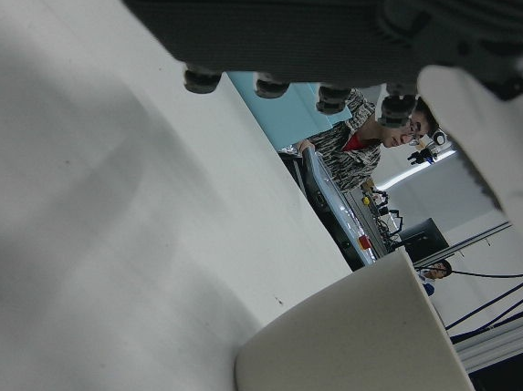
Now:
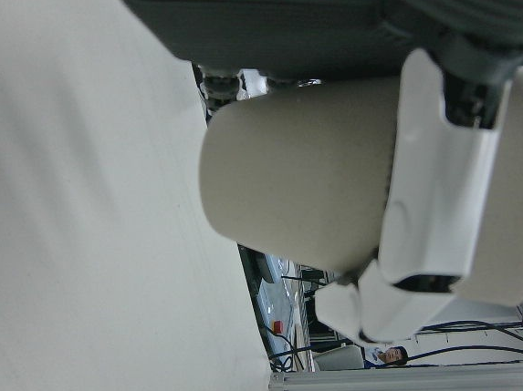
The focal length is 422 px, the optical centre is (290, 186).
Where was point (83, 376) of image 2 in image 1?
out of view
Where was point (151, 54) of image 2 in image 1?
[277, 183]
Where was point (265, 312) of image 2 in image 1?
hidden
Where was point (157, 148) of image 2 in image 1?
[313, 256]
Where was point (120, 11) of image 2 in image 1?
[258, 171]
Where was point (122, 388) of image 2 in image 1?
out of view
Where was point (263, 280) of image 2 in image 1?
hidden
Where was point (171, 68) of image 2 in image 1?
[283, 180]
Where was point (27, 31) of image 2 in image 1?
[265, 252]
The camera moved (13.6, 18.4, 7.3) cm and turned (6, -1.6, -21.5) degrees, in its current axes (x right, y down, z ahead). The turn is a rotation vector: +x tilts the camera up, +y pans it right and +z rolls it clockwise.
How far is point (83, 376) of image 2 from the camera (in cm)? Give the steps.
In image 1: out of view, so can't triangulate
Estimated depth ≈ 29.1 cm
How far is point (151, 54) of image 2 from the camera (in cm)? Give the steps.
In image 1: (277, 183)
Lens distortion: small
Without the rotation = (277, 183) rotated by (-6, 1.6, 21.5) degrees = (282, 224)
Disparity in y = 224 - 54 = 170 px
Pixels from centre = 224 - 186 = 38 px
Depth = (focal length × move down - pixels from centre × move ahead) / disparity = (422 × 18.4 - 38 × 7.3) / 170 = (7764.8 - 277.4) / 170 = 7487.4 / 170 = 44.0 cm
